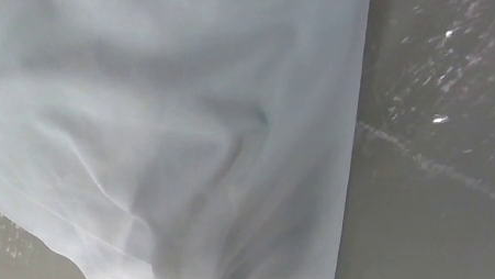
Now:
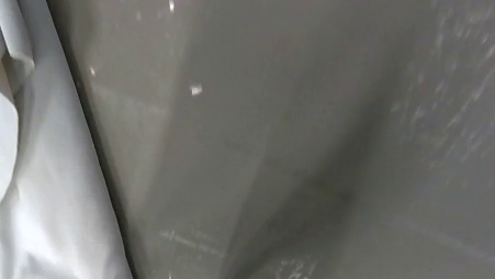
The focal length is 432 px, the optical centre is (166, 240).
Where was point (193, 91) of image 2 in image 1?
[436, 121]
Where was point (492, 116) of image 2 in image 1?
out of view
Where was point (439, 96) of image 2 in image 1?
out of view
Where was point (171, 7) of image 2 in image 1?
[450, 34]
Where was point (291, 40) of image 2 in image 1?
out of view
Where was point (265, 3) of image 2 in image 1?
out of view
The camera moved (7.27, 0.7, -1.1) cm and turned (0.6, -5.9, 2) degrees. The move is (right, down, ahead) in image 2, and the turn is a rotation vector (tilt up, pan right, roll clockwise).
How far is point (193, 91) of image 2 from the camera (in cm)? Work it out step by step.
Match in image 1: (436, 121)
Lens distortion: small
Corrected for the turn = (436, 121) rotated by (-0.6, 5.9, -2) degrees = (497, 106)
Parallax in x = 497 - 193 = 304 px
Pixels from centre = 497 - 166 = 331 px
Depth = (focal length * move right - pixels from centre * move ahead) / parallax = (432 * 7.27 - 331 * (-1.1)) / 304 = (3140.64 - (-364.1)) / 304 = 3504.74 / 304 = 11.5 cm
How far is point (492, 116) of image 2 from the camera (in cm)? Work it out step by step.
Match in image 1: out of view, so can't triangulate
Estimated depth ~ 9.4 cm
